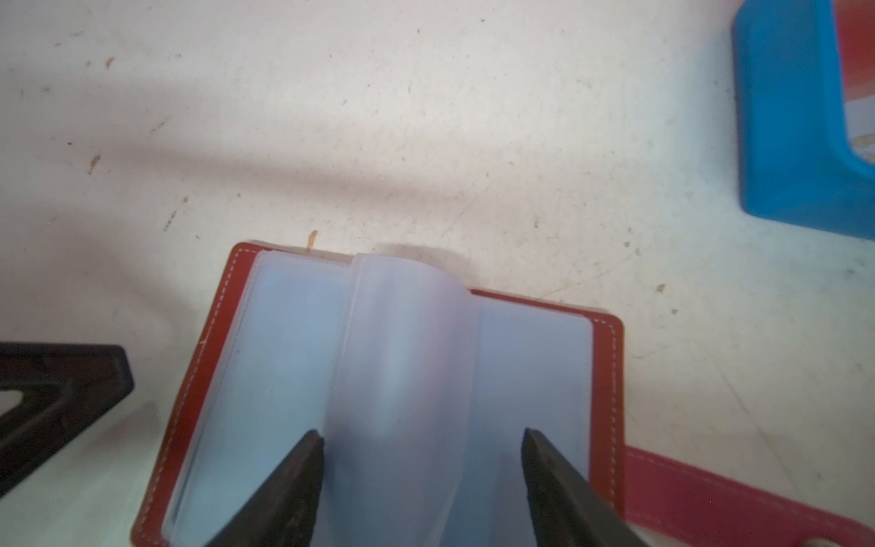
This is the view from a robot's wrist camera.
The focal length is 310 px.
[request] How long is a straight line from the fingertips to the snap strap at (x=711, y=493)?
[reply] About 10.0 centimetres
